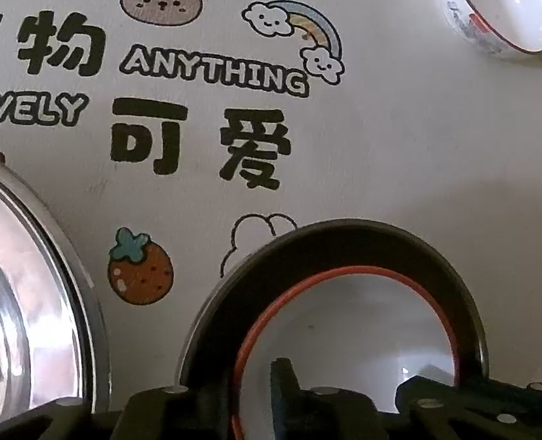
camera range to the white printed cloth @ (182, 114): 21.4cm.
the spot at (286, 162) minus the spot at (0, 301) depth: 6.6cm.
distant one of the spot at (285, 193), the spot at (322, 342): The spot at (285, 193).
d(the white printed cloth @ (182, 114), the spot at (79, 306)): 10.1cm.
the spot at (50, 252) camera distance: 15.4cm.
